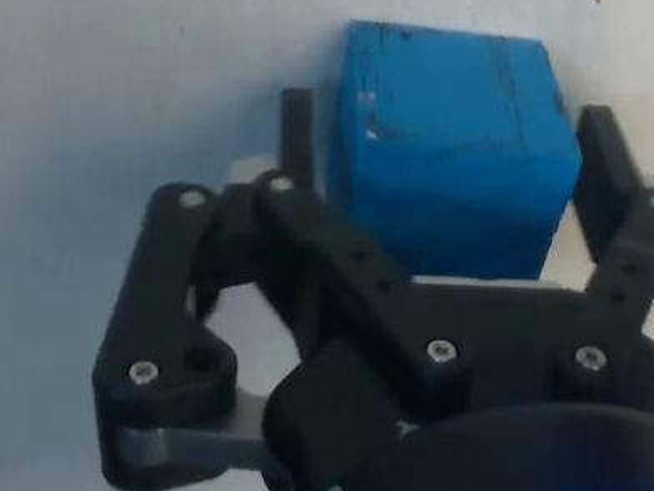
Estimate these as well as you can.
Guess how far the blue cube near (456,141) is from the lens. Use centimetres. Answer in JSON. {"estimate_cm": 21.5}
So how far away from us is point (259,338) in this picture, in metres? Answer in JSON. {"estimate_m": 0.330}
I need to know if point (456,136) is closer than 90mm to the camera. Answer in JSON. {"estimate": false}
